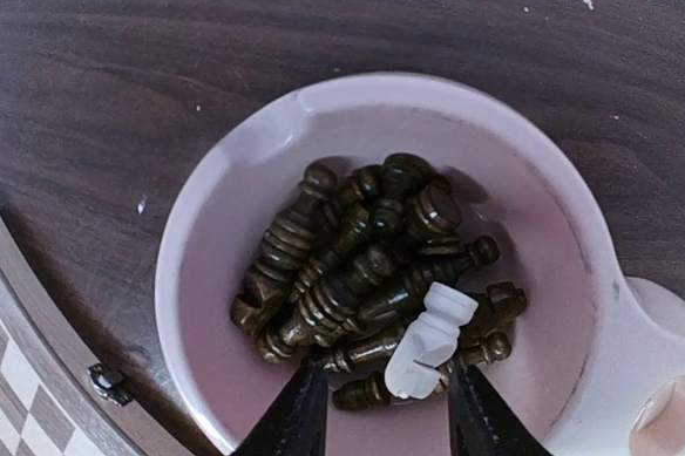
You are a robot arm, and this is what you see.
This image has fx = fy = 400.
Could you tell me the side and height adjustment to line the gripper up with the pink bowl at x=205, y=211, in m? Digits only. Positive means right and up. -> (-0.053, 0.033)
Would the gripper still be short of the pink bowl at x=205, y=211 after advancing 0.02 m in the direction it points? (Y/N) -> Y.
